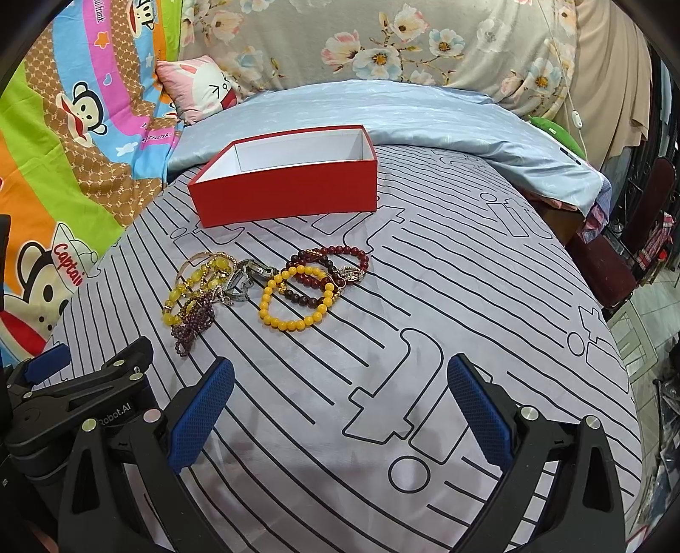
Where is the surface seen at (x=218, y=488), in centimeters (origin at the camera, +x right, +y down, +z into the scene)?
(-8.0, 13.1, 11.9)

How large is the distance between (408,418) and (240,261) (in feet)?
0.71

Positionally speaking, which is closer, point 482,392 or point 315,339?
point 482,392

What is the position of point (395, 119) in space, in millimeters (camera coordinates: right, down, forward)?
(128, -394, 525)

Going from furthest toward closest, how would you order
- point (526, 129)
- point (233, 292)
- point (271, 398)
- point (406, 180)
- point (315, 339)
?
point (526, 129) → point (406, 180) → point (233, 292) → point (315, 339) → point (271, 398)

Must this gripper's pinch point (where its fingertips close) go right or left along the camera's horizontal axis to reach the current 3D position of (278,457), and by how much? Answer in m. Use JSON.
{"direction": "left", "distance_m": 0.041}

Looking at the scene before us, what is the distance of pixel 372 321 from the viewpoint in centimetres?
20.5

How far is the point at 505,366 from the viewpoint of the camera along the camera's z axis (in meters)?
0.17

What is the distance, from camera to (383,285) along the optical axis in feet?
0.76

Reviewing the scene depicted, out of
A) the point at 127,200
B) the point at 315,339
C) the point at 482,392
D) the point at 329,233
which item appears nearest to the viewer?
the point at 482,392

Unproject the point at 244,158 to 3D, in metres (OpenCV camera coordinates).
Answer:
(-0.176, -0.230, 0.411)

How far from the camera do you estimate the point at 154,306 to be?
0.23 metres

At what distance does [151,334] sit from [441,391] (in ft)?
0.85

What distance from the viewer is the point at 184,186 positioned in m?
0.43

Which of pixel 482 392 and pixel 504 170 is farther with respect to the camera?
pixel 504 170

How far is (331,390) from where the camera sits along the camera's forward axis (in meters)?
0.17

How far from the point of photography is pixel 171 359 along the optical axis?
0.610 ft

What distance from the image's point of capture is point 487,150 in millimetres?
454

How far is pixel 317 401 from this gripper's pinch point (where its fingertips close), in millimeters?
56

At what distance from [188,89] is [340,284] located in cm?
106.7

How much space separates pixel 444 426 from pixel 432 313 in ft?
0.30

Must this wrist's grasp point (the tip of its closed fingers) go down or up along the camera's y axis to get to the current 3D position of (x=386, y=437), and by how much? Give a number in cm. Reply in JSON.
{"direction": "down", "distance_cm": 5.8}

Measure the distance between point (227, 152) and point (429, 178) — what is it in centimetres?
32.9

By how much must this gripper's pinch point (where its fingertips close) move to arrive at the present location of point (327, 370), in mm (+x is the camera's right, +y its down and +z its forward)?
(-12, 23, 51)

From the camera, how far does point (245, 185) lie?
271 mm

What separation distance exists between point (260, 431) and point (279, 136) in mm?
427

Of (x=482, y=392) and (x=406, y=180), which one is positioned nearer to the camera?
(x=482, y=392)
